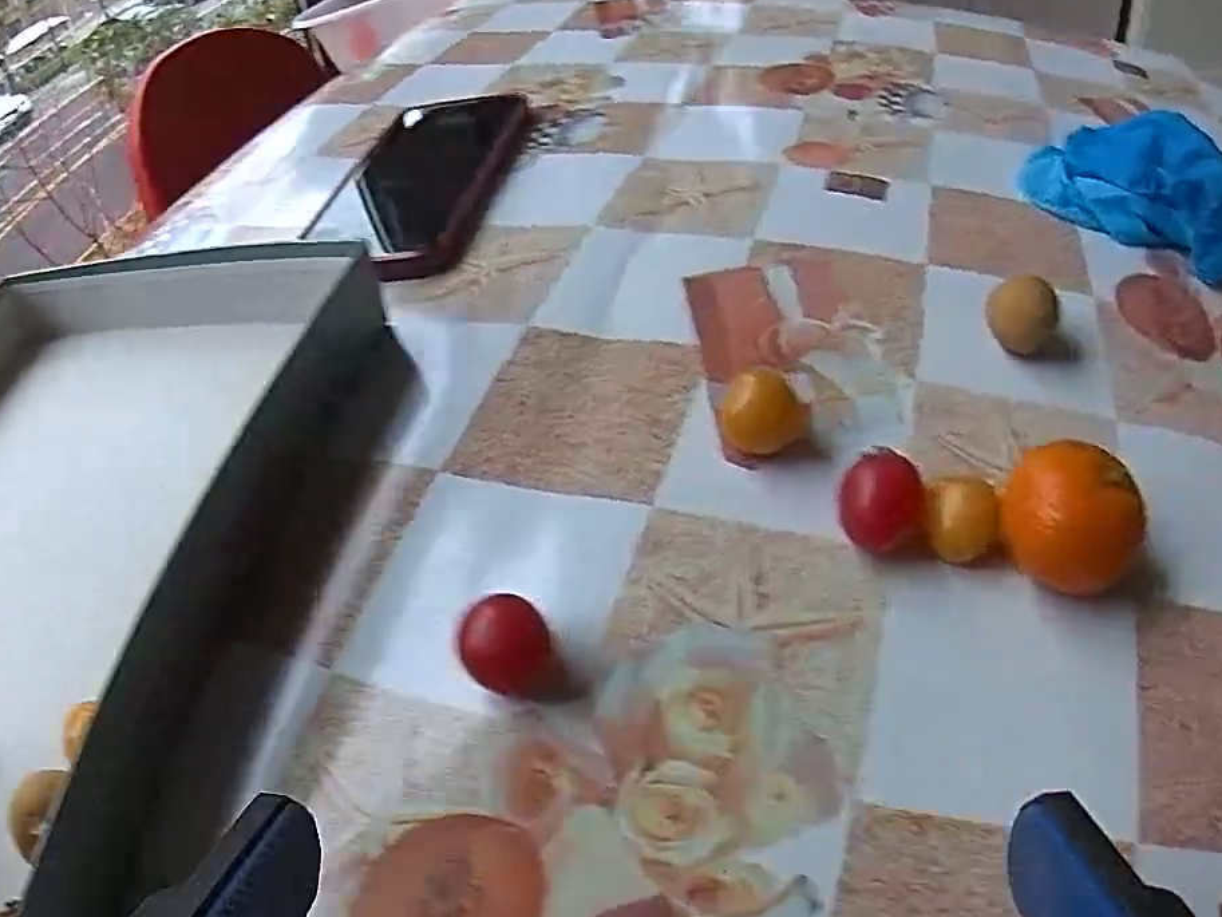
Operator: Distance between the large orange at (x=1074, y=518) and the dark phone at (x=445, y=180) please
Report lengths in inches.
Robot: 11.4
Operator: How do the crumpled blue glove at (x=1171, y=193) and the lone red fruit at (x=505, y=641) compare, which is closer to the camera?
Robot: lone red fruit
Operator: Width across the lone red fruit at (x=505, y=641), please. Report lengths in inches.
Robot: 0.8
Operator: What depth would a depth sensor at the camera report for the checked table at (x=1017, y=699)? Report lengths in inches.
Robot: 6.8
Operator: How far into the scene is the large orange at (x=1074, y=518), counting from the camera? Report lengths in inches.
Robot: 6.6
